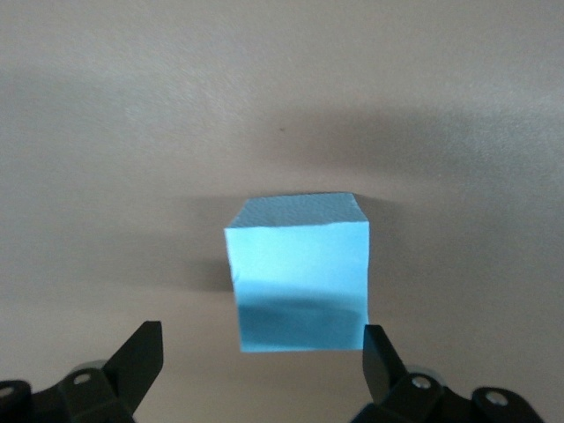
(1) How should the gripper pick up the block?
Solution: Grasp it by two opposite sides
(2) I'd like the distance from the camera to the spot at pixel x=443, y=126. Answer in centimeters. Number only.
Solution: 17.7
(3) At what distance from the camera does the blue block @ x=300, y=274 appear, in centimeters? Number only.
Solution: 14.0
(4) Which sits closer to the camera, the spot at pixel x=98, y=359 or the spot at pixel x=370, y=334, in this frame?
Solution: spot at pixel x=370, y=334
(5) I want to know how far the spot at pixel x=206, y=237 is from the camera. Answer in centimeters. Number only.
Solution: 20.0
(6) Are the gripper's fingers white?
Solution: No, the gripper's fingers are black.
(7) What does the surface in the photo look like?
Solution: A plain, greyish-beige surface
